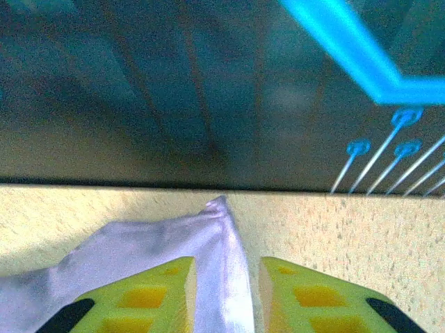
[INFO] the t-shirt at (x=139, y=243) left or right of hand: left
